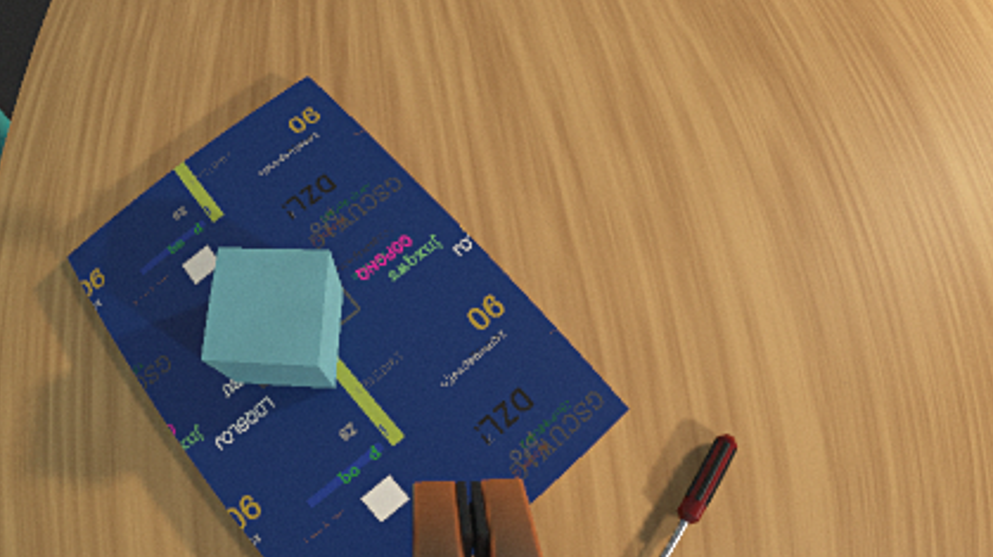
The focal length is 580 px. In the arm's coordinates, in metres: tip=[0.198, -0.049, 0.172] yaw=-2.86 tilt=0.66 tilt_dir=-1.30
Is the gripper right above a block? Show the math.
Block: at (273, 316)
Spot straight below the gripper: (443, 496)
Offset right in the image ~ -0.060 m
Offset up in the image ~ 0.063 m
Image right, in the arm's axes = (cos(yaw), sin(yaw)) = (cos(-2.86), sin(-2.86)) = (-0.961, -0.278)
Image up, in the arm's axes = (-sin(yaw), cos(yaw)) = (0.278, -0.961)
Move = offset right * image right + offset up * image up = -0.060 * (-0.961, -0.278) + 0.063 * (0.278, -0.961) = (0.075, -0.044) m
New position = tip + move = (0.198, -0.049) + (0.075, -0.044) = (0.273, -0.093) m
Length of the move = sqrt(0.075**2 + (-0.044)**2) = 0.087 m
Lined up (within 0.02 m)? 0.087 >= 0.02, so no
